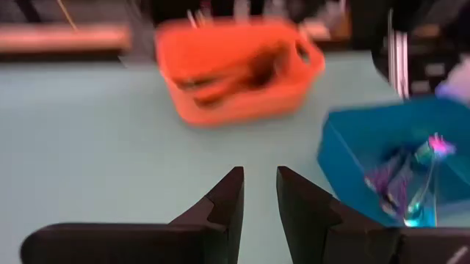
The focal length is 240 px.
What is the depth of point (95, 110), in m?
0.33
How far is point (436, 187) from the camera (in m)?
0.28
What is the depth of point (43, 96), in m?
0.34
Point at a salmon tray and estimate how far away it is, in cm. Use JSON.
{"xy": [183, 95], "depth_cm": 26.7}
